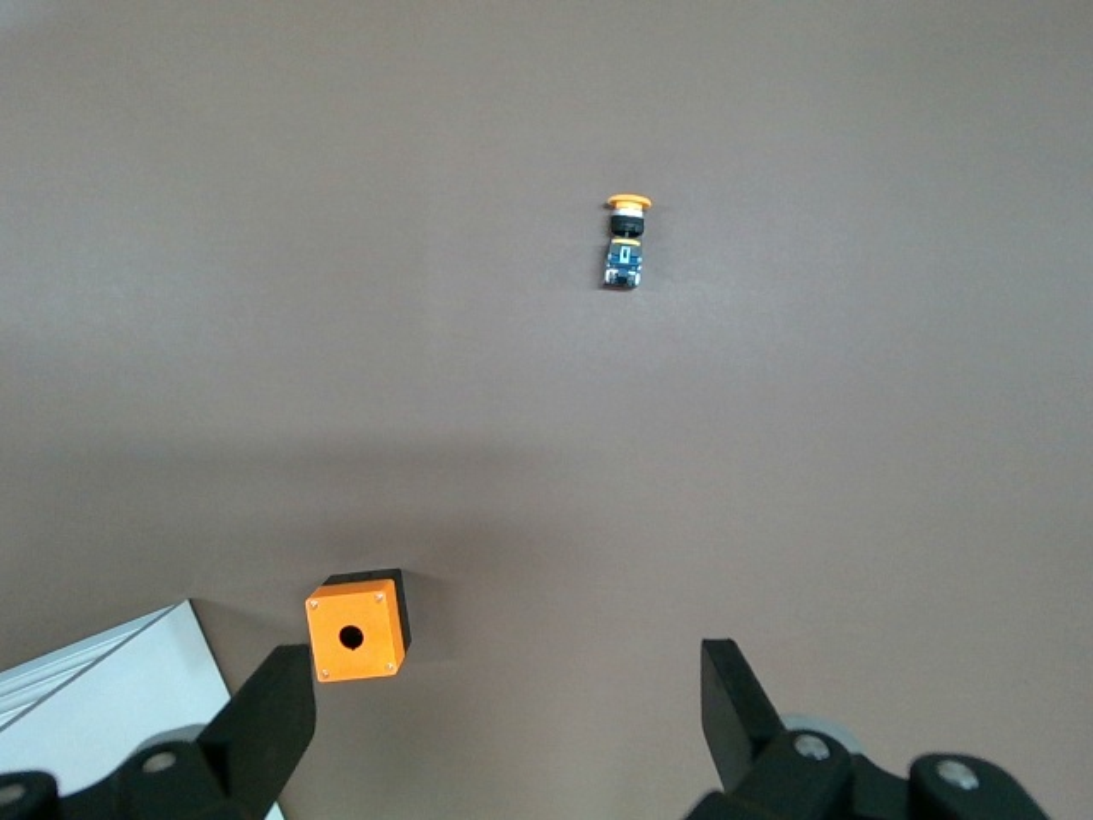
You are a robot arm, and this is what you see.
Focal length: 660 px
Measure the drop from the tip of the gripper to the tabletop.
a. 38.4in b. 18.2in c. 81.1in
b
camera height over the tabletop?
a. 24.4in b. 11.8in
a
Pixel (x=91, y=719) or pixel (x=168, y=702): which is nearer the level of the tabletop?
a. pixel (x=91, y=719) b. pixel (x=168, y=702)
b
